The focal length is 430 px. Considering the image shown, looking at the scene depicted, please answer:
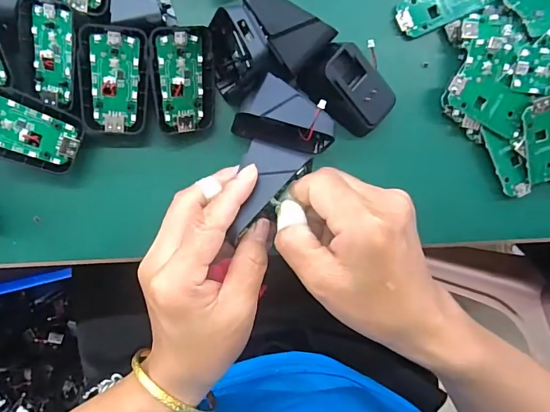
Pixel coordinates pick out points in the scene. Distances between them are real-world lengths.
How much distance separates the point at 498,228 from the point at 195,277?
0.259 metres

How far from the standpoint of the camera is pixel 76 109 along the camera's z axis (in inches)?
11.10

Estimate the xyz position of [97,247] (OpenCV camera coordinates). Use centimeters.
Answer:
(-13.3, 3.1, 31.3)

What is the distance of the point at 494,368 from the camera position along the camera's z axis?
10.59 inches

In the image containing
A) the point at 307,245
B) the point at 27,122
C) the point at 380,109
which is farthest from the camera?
the point at 380,109

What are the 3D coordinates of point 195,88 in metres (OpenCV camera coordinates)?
(-0.057, -0.083, 0.300)

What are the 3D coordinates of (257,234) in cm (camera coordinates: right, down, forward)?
(-1.1, 1.7, 25.9)

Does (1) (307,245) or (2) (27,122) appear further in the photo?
(2) (27,122)

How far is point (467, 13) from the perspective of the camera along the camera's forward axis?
336 mm

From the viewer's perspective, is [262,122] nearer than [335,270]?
No

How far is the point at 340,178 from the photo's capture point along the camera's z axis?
0.806 ft

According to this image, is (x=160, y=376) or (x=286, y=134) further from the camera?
(x=286, y=134)

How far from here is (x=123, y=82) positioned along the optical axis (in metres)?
0.287

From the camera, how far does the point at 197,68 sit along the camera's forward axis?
0.969 ft

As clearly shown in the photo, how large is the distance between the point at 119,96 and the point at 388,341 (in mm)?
233

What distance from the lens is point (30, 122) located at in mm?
277

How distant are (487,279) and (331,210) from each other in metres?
0.631

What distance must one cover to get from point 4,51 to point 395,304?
292 mm

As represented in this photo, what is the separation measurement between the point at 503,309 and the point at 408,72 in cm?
55.5

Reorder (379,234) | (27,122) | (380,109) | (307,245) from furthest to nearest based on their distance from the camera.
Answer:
(380,109) → (27,122) → (307,245) → (379,234)

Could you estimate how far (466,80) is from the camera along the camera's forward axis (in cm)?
32.6

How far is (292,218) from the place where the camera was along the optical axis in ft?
0.839

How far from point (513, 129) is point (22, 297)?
2.963ft
